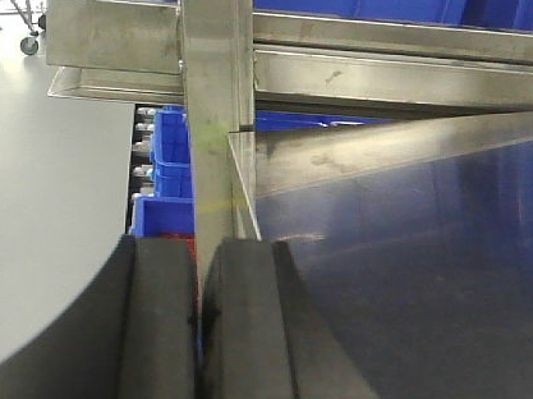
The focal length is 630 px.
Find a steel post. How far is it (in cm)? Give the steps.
Pixel: (214, 56)
Endpoints: (183, 80), (252, 78)
Size in the image = √((252 − 183)² + (80 − 78)²) = 69 px
Real size ≈ 6.1 cm
Distance from the camera = focal length × real size ÷ size in the image = 630 × 6.1 ÷ 69 = 55.7 cm
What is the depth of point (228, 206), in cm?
59.1
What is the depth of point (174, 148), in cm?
136.8
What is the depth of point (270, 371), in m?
0.080
